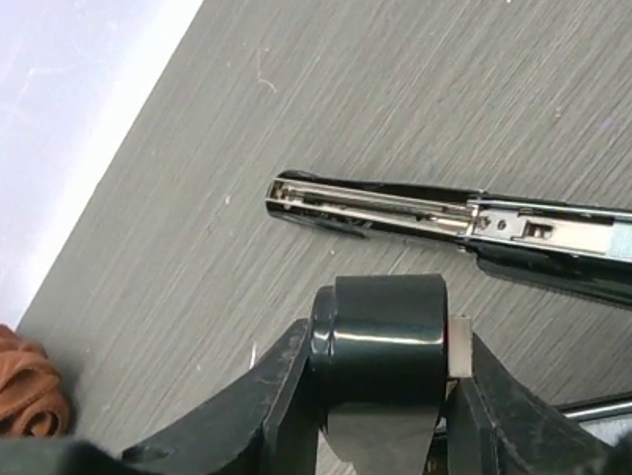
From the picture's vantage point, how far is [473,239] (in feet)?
0.759

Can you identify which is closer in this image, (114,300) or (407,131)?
(407,131)

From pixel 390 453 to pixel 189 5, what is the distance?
50.6 cm

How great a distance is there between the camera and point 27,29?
54.3cm

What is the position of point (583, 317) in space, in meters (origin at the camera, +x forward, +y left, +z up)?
(0.216, -0.099, -0.030)

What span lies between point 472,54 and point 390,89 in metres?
0.054

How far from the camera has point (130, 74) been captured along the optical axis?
59.5 centimetres

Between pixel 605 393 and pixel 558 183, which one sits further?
pixel 558 183

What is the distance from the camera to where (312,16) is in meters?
0.415

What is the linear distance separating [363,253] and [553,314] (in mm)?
114

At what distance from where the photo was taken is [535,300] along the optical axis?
0.234 metres

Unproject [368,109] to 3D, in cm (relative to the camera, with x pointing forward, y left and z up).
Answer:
(34.5, -3.0, 7.1)

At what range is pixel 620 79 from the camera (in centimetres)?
23.1

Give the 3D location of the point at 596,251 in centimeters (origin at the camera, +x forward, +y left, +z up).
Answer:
(19.2, -9.1, -0.4)

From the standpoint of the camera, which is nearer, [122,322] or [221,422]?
[221,422]

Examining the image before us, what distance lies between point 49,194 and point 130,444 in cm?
29.9

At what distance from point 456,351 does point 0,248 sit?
0.634 metres

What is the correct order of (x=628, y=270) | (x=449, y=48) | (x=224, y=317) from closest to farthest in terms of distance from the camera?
(x=628, y=270) → (x=449, y=48) → (x=224, y=317)

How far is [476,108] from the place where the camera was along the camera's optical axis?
285 mm

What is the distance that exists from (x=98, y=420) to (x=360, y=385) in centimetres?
41.9

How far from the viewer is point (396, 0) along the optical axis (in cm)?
35.3

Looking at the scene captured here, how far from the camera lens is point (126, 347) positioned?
18.99 inches

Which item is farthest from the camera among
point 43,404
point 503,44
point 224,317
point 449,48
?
point 43,404
